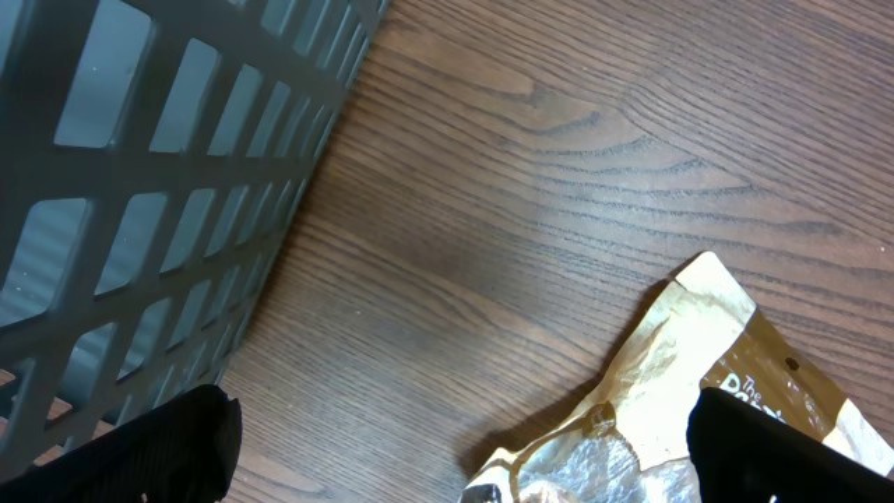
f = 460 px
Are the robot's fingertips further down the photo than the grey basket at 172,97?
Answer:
yes
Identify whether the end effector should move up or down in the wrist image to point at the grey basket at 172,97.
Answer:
up
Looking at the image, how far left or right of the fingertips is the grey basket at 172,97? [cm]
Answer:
5.7 cm left
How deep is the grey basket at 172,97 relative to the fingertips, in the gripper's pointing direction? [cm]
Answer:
2.9 cm
